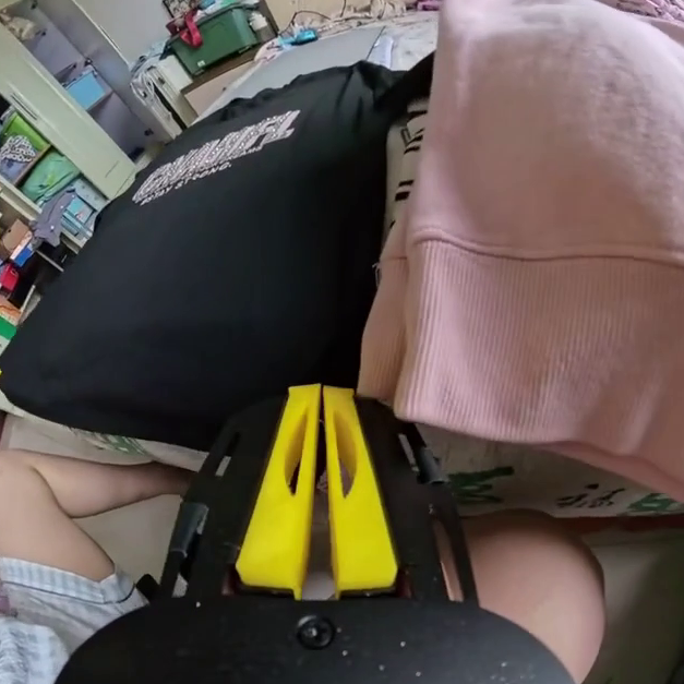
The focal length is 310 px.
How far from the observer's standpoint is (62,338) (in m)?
0.36

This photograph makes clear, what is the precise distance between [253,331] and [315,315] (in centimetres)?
5.0

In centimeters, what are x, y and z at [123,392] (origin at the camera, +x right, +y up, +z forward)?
(-23.7, -4.6, 27.8)

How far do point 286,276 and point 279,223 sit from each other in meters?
0.07

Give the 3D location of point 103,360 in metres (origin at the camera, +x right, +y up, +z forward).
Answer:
(-0.286, -0.011, 0.300)

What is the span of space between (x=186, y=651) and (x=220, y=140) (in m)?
0.69

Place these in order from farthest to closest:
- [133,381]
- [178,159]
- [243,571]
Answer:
[178,159], [133,381], [243,571]

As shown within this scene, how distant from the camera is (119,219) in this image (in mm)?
506

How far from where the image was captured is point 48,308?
45.6 centimetres

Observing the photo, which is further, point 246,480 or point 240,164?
point 240,164

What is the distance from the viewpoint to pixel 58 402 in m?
0.33

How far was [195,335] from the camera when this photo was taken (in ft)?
0.81

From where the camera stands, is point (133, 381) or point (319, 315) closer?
point (319, 315)

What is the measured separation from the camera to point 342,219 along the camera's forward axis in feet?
0.86

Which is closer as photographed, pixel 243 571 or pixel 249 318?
pixel 243 571

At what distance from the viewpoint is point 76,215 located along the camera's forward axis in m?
1.86

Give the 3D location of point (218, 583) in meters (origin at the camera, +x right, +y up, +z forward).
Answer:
(-0.025, -0.048, 0.046)

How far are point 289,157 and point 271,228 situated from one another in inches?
5.53

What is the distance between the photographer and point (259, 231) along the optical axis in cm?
28.6

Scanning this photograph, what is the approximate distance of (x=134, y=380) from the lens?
272 mm

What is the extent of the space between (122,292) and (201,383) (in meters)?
0.22

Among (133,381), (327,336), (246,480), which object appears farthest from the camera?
(133,381)

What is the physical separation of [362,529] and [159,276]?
355 millimetres
